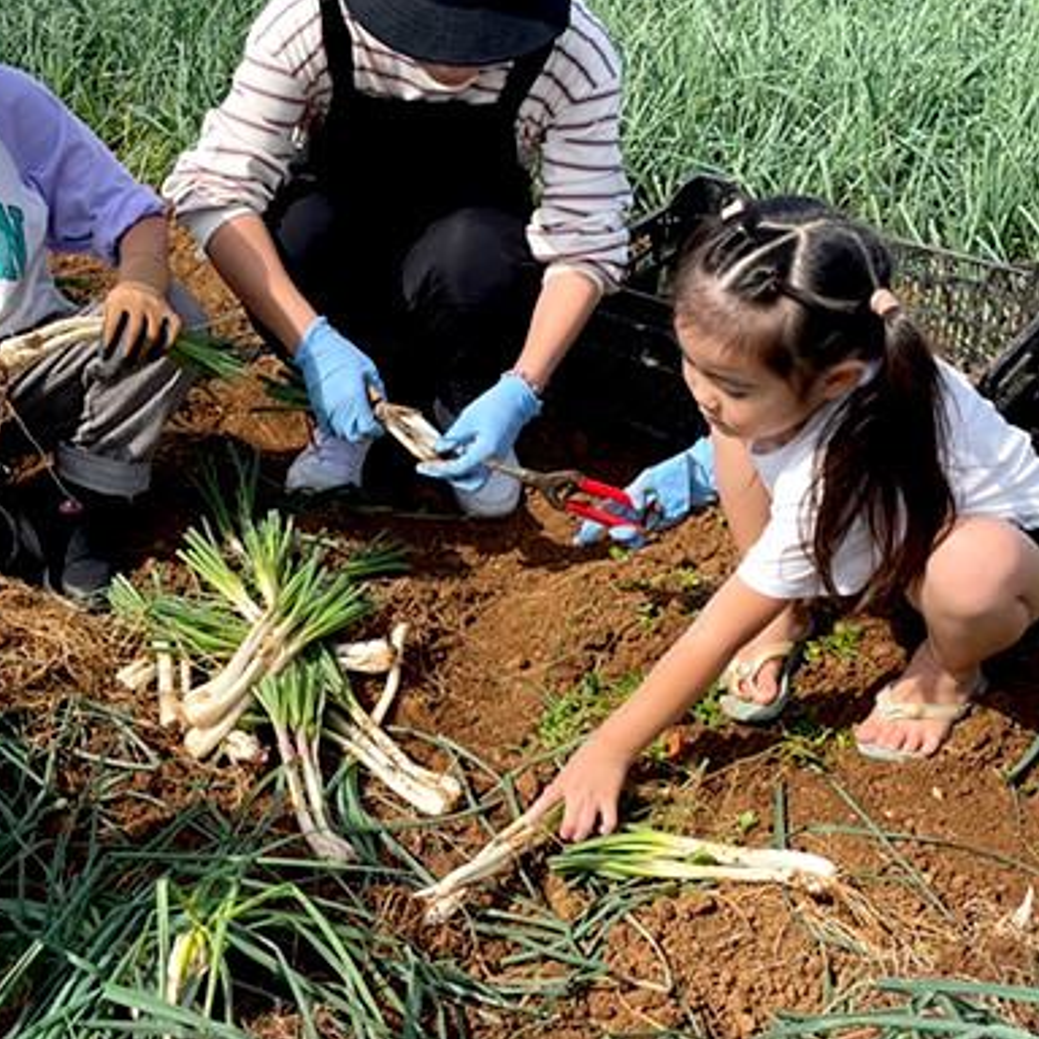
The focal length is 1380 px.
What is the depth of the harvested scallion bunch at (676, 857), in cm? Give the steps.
Edges: (561, 852), (839, 870)
Real span ≈ 34.6 cm
Apparent span = √((839 − 561)² + (870 − 852)²) = 279 px
Depth = focal length × real span ÷ apparent span = 1380 × 34.6 ÷ 279 = 171.1 cm
